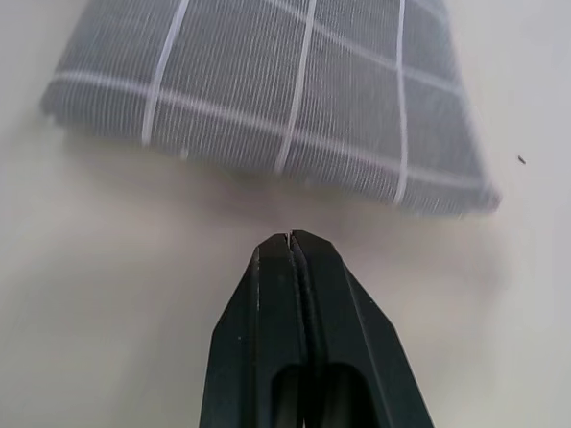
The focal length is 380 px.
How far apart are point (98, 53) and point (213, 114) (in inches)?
1.13

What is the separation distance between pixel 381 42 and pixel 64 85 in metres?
0.093

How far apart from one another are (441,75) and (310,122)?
0.066 m

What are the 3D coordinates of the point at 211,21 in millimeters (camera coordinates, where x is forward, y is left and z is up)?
(93, 18, 48)

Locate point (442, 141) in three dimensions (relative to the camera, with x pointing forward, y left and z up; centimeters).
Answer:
(12.0, -4.9, 2.3)

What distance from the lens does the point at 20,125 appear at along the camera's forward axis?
9.1 centimetres

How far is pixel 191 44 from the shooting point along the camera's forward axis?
0.089m

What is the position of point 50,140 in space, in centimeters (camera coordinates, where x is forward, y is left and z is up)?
(9.3, 5.9, 1.9)

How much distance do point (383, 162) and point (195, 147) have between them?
5.1 centimetres

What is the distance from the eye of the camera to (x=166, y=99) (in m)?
0.084

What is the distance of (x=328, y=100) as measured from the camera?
0.333 feet

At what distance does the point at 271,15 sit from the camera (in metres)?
0.102

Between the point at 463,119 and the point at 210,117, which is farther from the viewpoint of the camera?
the point at 463,119

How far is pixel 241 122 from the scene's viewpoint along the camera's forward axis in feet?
0.293

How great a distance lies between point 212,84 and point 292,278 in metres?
0.049

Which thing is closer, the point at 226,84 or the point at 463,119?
the point at 226,84

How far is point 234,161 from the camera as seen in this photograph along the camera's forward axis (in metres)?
0.093

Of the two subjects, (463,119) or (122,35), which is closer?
(122,35)

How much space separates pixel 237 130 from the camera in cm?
8.9

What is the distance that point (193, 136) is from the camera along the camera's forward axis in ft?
0.288
